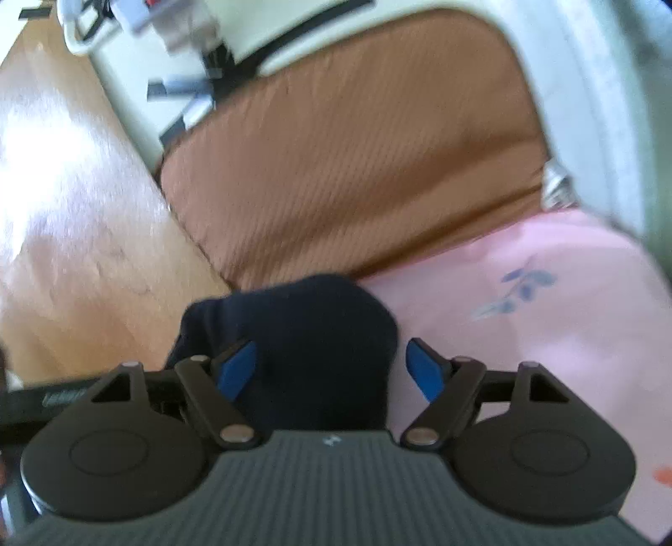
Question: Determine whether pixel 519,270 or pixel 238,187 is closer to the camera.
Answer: Pixel 519,270.

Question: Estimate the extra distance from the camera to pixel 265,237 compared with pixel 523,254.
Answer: 0.071 m.

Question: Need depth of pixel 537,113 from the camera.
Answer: 0.214 m.

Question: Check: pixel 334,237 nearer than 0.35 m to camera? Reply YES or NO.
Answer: YES.

